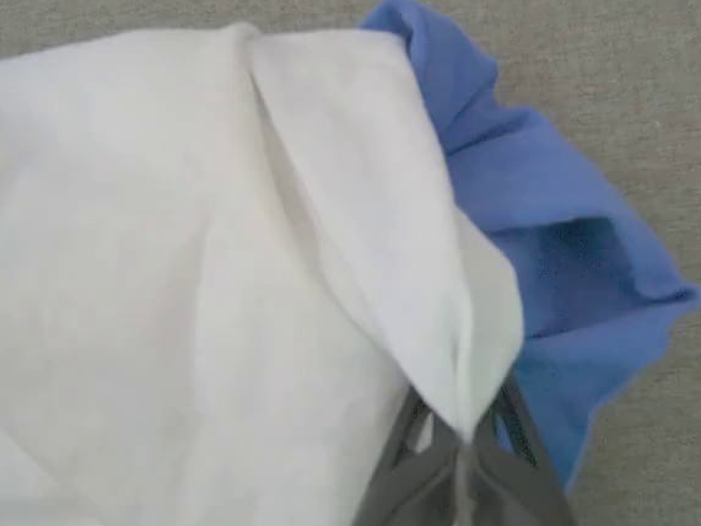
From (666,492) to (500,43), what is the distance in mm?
139

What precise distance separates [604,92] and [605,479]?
0.112 m

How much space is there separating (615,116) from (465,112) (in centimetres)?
5.6

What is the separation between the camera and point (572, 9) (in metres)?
0.182

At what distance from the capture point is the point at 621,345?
0.122m

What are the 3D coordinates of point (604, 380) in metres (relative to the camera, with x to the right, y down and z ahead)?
(0.054, 0.025, 0.123)

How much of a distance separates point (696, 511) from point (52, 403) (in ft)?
0.535

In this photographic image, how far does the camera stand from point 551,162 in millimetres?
135

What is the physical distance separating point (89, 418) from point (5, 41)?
0.464ft

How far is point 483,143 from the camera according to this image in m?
0.144

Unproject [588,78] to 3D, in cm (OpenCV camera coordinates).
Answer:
(7.1, -5.6, 17.5)

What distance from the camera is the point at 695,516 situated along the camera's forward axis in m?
0.142

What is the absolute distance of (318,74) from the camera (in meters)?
0.131

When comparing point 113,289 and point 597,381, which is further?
point 113,289

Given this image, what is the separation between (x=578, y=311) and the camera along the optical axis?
133mm

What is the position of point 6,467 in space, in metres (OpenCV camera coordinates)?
(-0.089, 0.054, 0.173)

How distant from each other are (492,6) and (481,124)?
0.216 feet

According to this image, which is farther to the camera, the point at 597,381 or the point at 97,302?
the point at 97,302

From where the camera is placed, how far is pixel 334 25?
0.199m

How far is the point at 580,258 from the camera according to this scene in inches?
5.31
